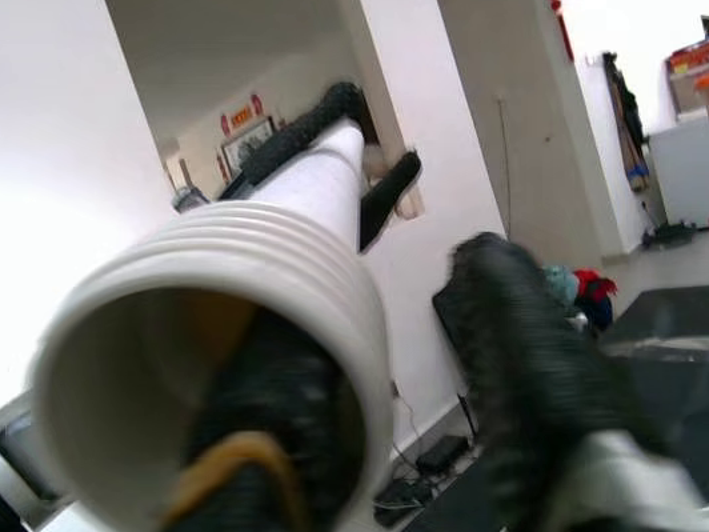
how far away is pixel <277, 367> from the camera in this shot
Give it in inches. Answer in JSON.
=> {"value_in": 3.0}
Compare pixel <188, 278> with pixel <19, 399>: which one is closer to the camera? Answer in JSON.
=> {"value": "pixel <188, 278>"}
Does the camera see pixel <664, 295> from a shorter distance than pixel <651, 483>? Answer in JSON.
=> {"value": false}
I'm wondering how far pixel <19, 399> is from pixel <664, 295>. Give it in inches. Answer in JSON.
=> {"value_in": 33.7}
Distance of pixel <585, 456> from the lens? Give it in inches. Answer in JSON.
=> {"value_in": 2.9}
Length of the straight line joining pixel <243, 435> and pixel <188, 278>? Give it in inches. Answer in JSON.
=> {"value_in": 1.0}
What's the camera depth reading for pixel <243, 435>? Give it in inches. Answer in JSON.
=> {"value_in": 2.7}
